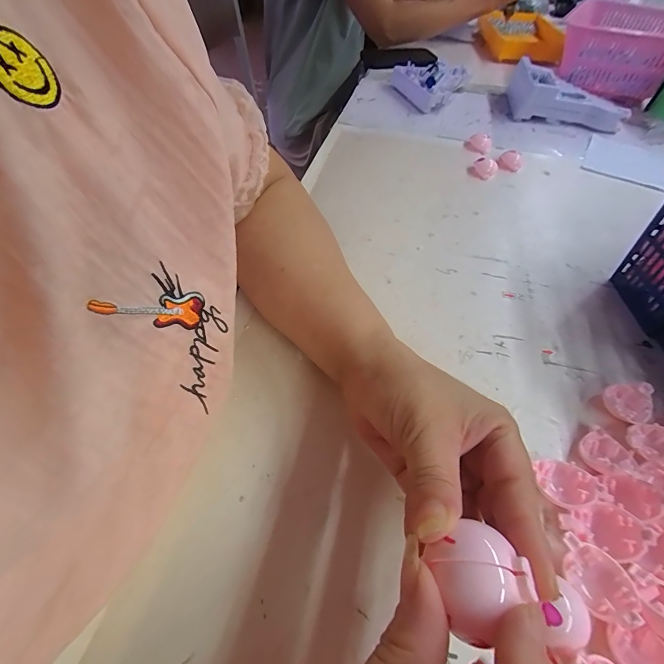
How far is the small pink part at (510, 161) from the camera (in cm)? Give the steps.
Opposite edges: (496, 161), (521, 161)
Actual size ≈ 3.4 cm
Size in the image = 521 - 496 = 25 px
Focal length ≈ 350 px
Depth = focal length × actual size / size in the image = 350 × 3.4 / 25 = 47.6 cm
